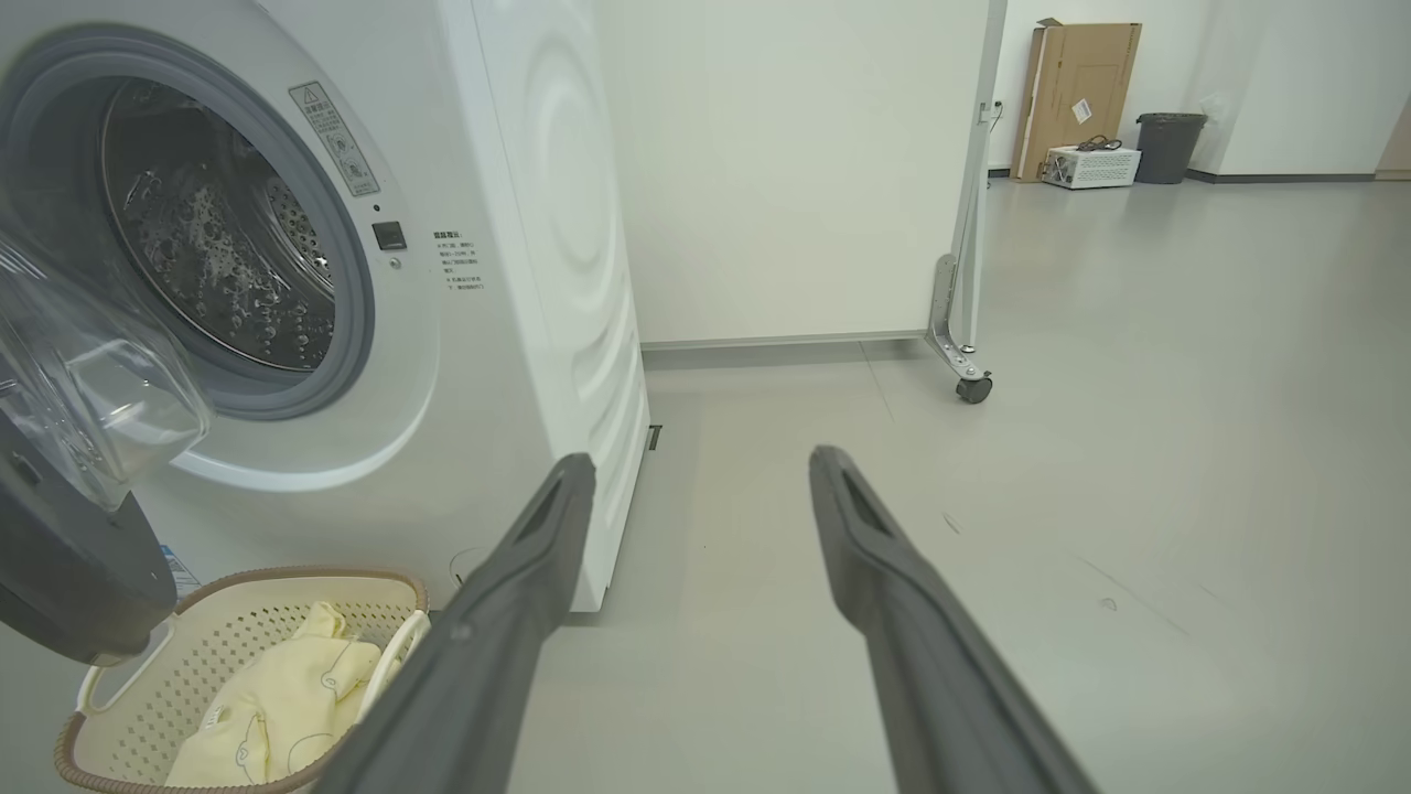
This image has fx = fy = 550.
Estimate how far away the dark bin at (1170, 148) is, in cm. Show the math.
Real size ≈ 25.6 cm
Edges: (1137, 147), (1193, 149)
Size in pixels = √((1193 - 1137)² + (149 - 147)²) = 56 px
Distance = focal length · real size / size in pixels = 550 · 25.6 / 56 = 251.4 cm
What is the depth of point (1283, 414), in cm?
89.6
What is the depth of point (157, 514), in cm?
59.5
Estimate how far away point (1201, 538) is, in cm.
68.7
